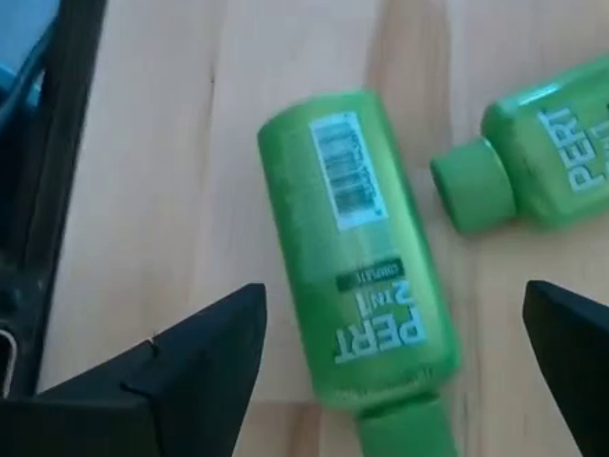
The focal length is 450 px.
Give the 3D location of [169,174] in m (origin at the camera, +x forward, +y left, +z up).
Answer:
(0.158, 0.045, 0.018)

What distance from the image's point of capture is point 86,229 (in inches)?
6.40

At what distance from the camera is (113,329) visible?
0.495 feet

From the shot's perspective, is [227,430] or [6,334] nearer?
[227,430]

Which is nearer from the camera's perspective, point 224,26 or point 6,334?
point 6,334

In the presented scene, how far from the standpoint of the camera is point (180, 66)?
16.8 cm

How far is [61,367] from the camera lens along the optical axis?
0.153m

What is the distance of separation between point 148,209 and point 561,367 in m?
0.131

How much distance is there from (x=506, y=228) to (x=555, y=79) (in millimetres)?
42

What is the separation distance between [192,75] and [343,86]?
0.056 m

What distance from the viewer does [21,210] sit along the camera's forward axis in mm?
168

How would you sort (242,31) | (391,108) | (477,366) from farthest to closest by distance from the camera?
(242,31) > (391,108) > (477,366)

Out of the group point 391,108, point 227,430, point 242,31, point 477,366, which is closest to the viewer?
point 227,430

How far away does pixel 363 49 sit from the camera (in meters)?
0.148

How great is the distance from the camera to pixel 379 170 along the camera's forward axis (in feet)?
0.365

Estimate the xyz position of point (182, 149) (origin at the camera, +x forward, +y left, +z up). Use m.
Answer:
(0.159, 0.041, 0.027)

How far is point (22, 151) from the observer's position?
0.568 ft

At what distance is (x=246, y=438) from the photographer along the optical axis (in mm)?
131

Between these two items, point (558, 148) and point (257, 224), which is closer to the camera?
point (558, 148)

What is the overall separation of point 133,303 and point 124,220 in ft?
0.094

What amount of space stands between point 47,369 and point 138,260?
0.045 meters

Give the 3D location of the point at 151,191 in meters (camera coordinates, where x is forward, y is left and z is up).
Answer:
(0.159, 0.051, 0.013)

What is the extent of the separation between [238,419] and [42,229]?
114 mm
